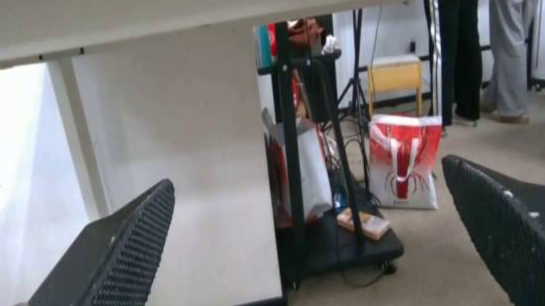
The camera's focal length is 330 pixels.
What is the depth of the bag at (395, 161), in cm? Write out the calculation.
True span ≈ 26.2 cm
Edge pixels: (369, 161), (433, 162)
Apparent span = sqrt((433 - 369)^2 + (162 - 161)^2) = 64 px
Depth = focal length * true span / apparent span = 330 * 26.2 / 64 = 135.1 cm
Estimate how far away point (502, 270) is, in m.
0.092
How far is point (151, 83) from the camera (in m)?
0.840
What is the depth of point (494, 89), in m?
2.470
